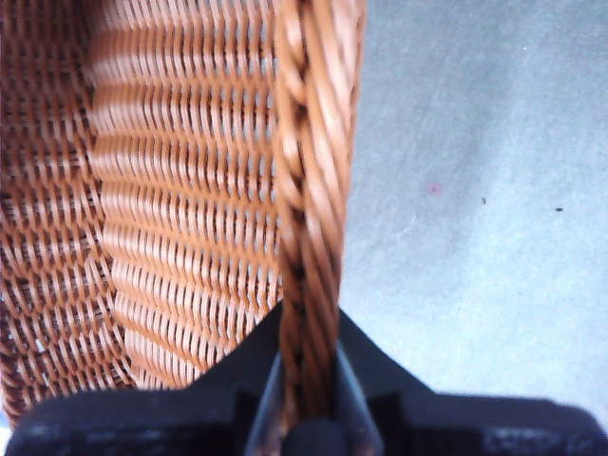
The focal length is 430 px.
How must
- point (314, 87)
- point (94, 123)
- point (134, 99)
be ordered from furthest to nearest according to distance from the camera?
1. point (94, 123)
2. point (134, 99)
3. point (314, 87)

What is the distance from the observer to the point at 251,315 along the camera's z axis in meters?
0.180

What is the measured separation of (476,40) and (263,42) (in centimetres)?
21.6

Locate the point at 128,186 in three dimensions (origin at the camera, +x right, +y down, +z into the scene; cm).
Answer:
(-9.3, -2.0, 21.8)

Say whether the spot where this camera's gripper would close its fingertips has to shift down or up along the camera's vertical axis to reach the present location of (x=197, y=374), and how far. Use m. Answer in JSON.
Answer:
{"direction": "down", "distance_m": 0.043}

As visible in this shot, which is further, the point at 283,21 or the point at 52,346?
the point at 52,346

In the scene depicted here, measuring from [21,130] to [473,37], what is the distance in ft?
0.962

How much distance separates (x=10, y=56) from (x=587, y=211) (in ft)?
1.220

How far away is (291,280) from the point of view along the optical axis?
0.094 metres

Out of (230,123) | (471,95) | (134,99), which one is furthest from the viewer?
(471,95)

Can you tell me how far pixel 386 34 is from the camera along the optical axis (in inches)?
12.50

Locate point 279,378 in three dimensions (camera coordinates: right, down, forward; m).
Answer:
(-0.006, 0.030, 0.084)

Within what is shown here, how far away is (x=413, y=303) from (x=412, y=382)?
0.862ft

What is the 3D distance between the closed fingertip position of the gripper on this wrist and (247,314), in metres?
0.056

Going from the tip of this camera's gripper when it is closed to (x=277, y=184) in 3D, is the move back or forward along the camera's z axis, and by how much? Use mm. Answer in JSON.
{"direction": "back", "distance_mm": 43}

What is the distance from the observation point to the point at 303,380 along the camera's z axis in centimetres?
9.8

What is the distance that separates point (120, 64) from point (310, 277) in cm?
17.6

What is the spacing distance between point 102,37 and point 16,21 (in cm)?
3.8

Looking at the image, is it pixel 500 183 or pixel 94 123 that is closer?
pixel 94 123

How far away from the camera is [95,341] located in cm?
23.4

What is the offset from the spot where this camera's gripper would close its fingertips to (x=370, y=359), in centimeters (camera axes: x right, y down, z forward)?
(1.3, 0.3, -4.1)

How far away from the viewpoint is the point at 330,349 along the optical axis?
3.79 inches

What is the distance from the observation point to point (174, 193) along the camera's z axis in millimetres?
199

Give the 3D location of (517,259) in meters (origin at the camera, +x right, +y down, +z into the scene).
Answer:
(0.156, 0.025, 0.326)

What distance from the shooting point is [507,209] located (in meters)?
0.323

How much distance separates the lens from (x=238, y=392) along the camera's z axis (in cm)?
5.9
